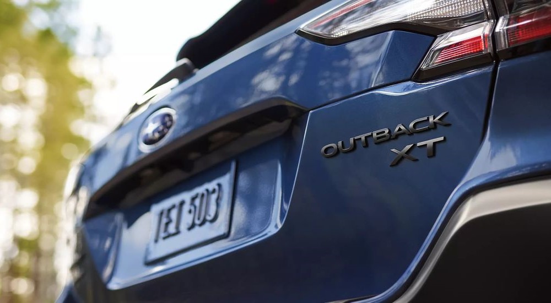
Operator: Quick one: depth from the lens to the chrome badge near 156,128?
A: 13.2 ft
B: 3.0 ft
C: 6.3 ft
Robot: C
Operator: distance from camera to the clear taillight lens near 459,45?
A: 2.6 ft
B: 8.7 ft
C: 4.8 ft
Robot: C
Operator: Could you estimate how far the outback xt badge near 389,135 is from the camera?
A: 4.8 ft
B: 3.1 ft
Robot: A
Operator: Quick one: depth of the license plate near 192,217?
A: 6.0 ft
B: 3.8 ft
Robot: A
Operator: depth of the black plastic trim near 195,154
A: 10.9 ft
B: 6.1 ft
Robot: B
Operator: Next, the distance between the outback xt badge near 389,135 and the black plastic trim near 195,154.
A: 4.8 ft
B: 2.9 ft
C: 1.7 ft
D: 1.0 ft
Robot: C
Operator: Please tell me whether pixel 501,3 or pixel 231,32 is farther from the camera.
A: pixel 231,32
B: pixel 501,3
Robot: A
